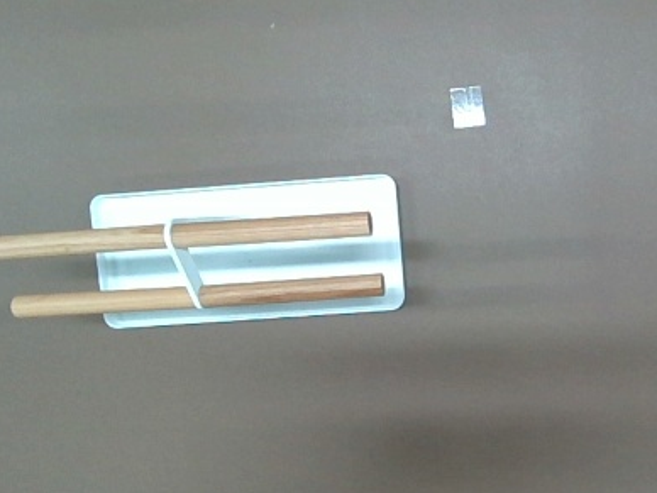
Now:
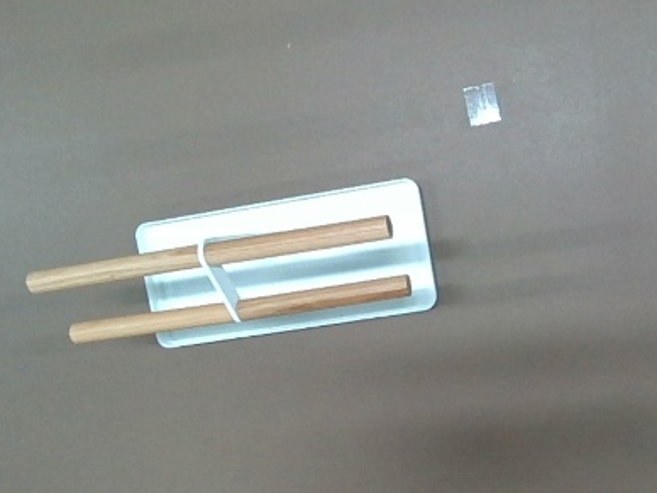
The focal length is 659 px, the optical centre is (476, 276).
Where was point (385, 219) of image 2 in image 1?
[366, 215]
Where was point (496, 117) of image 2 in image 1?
[481, 122]
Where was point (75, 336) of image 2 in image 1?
[17, 309]
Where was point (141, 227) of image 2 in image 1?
[96, 199]
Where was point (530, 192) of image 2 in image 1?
[509, 199]
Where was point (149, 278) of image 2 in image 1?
[102, 255]
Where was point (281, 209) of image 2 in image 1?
[251, 194]
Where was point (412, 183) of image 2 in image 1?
[389, 180]
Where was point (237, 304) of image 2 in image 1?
[200, 289]
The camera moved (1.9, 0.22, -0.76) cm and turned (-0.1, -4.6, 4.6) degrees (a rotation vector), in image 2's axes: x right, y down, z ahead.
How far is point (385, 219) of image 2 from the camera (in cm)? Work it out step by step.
Match in image 1: (366, 215)
Lens distortion: small
Without the rotation = (366, 215) rotated by (0.1, 4.6, -4.6) degrees = (415, 221)
Disparity in x = 415 - 385 = 30 px
Pixels from centre = 415 - 476 = -61 px
Depth = (focal length * move right - pixels from centre * move ahead) / disparity = (659 * 1.9 - (-61) * (-0.76)) / 30 = (1252.1 - 46.36) / 30 = 1205.74 / 30 = 40.2 cm
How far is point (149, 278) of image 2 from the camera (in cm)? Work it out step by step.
Match in image 1: (102, 255)
Lens distortion: small
Without the rotation = (102, 255) rotated by (0.1, 4.6, -4.6) degrees = (168, 282)
Disparity in x = 168 - 149 = 19 px
Pixels from centre = 168 - 476 = -308 px
Depth = (focal length * move right - pixels from centre * move ahead) / disparity = (659 * 1.9 - (-308) * (-0.76)) / 19 = (1252.1 - 234.08) / 19 = 1018.02 / 19 = 53.6 cm
